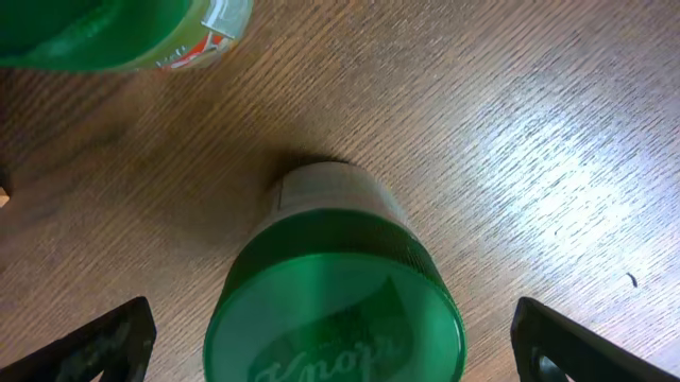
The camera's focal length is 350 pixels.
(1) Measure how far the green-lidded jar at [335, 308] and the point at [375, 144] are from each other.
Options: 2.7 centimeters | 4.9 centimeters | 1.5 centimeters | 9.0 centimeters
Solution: 9.0 centimeters
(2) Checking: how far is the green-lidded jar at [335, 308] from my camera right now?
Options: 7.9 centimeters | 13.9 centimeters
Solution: 7.9 centimeters
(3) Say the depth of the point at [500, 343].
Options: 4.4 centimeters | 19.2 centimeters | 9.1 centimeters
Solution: 19.2 centimeters
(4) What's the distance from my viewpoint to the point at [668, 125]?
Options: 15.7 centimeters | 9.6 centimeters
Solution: 15.7 centimeters
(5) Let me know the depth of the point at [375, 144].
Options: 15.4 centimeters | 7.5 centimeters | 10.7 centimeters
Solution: 15.4 centimeters
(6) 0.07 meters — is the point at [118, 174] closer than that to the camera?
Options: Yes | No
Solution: No
